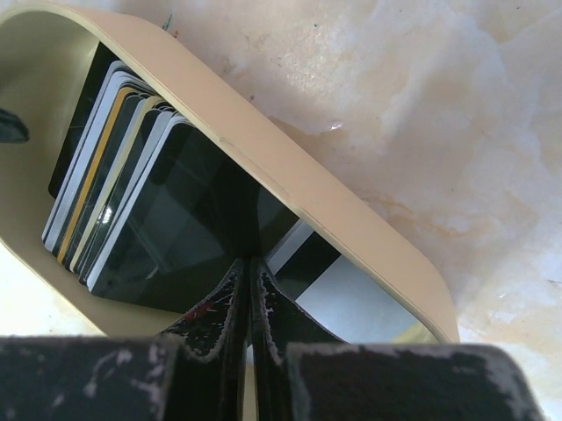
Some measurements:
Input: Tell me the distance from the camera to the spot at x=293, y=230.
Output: about 5.5 inches
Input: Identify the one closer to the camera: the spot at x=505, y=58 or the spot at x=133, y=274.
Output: the spot at x=505, y=58
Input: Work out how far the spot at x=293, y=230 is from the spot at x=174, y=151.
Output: about 2.0 inches
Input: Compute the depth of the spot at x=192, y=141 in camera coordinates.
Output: about 4.4 inches
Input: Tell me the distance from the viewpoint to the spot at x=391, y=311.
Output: about 5.5 inches
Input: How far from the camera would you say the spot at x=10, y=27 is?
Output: about 4.3 inches
